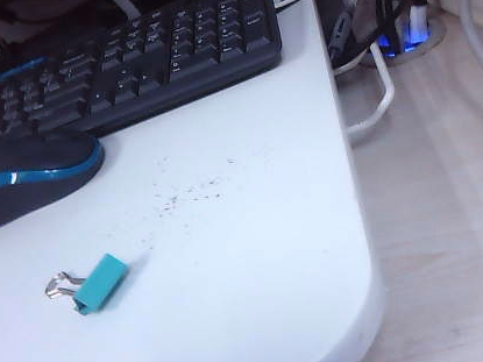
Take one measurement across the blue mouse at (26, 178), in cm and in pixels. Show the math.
Actual span ≈ 4.8 cm
Edges: (9, 140), (40, 206)
Span in the image = √((40 - 9)² + (206 - 140)²) = 73 px
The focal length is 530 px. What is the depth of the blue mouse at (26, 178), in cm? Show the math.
Distance = focal length · actual span / span in the image = 530 · 4.8 / 73 = 34.8 cm
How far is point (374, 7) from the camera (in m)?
0.45
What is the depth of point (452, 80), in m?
0.37
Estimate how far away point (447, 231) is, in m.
0.27
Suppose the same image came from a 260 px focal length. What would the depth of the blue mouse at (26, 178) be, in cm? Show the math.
Distance = focal length · actual span / span in the image = 260 · 4.8 / 73 = 17.1 cm
